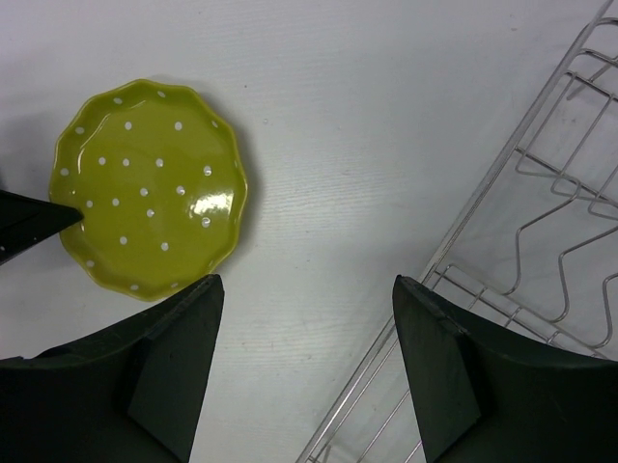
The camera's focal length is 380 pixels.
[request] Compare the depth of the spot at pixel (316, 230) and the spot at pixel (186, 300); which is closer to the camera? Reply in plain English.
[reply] Of the two, the spot at pixel (316, 230) and the spot at pixel (186, 300), the one nearest the camera is the spot at pixel (186, 300).
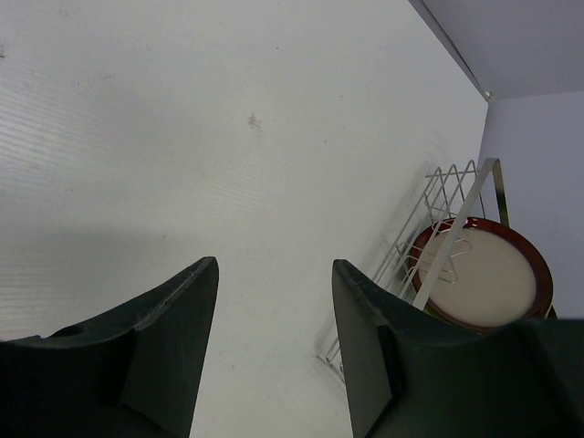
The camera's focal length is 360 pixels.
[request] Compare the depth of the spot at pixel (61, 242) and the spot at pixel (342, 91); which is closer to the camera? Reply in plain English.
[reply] Of the two, the spot at pixel (61, 242) and the spot at pixel (342, 91), the one nearest the camera is the spot at pixel (61, 242).
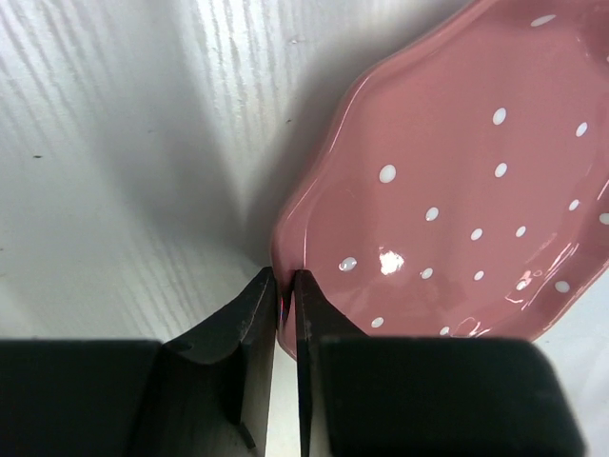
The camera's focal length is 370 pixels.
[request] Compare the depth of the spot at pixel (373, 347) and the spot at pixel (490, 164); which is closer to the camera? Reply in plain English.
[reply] Of the two, the spot at pixel (373, 347) and the spot at pixel (490, 164), the one nearest the camera is the spot at pixel (373, 347).
